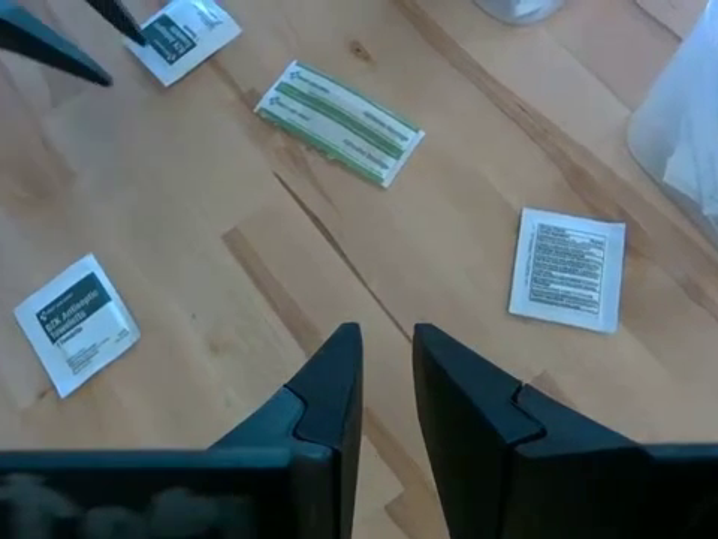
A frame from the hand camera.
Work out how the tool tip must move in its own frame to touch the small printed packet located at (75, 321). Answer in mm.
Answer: 152 millimeters to the left / 58 millimeters down / 126 millimeters forward.
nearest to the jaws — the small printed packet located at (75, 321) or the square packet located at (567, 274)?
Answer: The square packet.
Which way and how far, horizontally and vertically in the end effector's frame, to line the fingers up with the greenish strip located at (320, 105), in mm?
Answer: 27 millimeters to the left / 44 millimeters up.
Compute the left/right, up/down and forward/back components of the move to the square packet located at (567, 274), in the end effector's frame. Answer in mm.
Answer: 98 millimeters to the right / 33 millimeters down / 129 millimeters forward.
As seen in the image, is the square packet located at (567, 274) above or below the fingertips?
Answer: Above.
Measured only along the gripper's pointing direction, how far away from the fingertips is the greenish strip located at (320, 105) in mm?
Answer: 191 millimeters.
